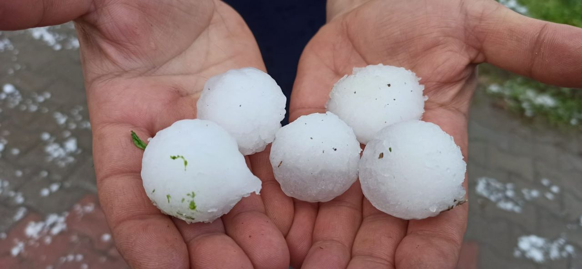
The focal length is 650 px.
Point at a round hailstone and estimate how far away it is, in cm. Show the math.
Position in the image: (196, 172)
Opposite edges: (143, 153), (258, 193)
Apparent size = √((258 - 143)² + (193 - 153)²) = 122 px
Actual size ≈ 4.6 cm
Depth = focal length × actual size / apparent size = 650 × 4.6 / 122 = 24.5 cm
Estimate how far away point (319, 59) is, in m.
0.335
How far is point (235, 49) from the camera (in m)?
0.335
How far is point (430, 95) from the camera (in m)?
0.304
